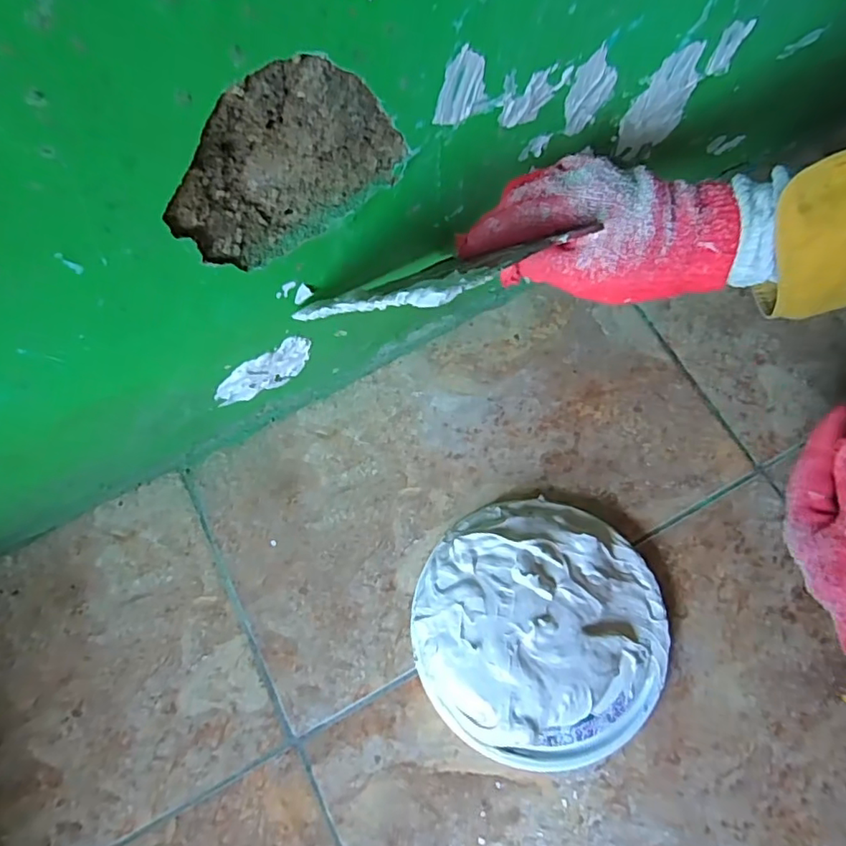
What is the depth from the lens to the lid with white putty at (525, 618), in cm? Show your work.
Edges: (541, 496), (541, 772)
True span parallel to the image plane: about 19.2 cm
Apparent span = 772 - 496 = 276 px
Focal length: about 550 px
Distance from the camera = focal length * true span / apparent span = 550 * 19.2 / 276 = 38.3 cm
